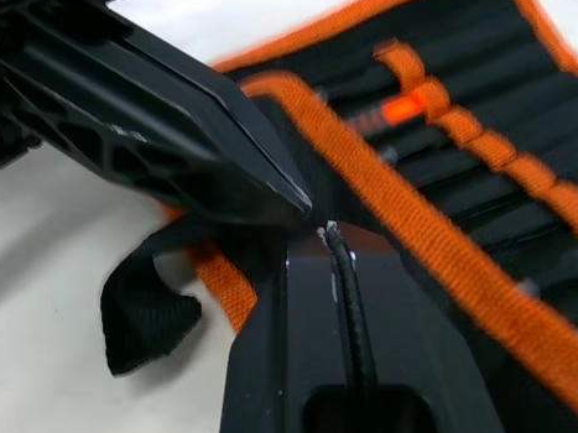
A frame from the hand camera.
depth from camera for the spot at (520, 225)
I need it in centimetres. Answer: I'd estimate 13.4 cm.
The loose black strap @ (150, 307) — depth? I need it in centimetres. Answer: Looks like 11.8 cm.
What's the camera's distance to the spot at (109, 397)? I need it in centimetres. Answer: 11.4 cm from the camera.
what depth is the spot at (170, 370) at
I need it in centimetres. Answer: Roughly 11.7 cm from the viewpoint.
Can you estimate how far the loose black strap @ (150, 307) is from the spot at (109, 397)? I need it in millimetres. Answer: 23 mm
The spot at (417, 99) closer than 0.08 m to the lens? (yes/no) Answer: No.
